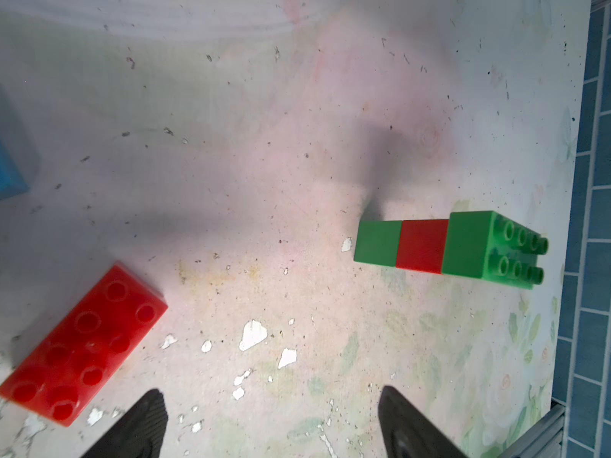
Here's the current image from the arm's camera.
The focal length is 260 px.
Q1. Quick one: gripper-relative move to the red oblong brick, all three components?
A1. left by 8 cm, up by 0 cm, forward by 2 cm

